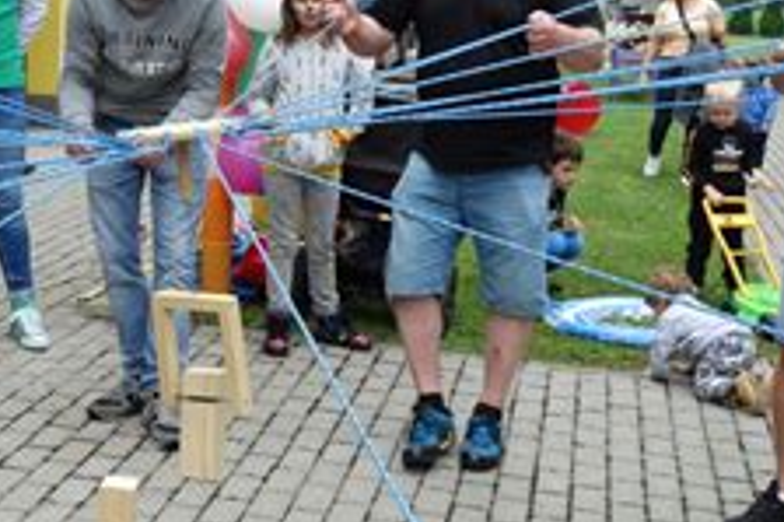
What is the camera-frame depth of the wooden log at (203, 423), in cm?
454.3
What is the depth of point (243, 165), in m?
6.97
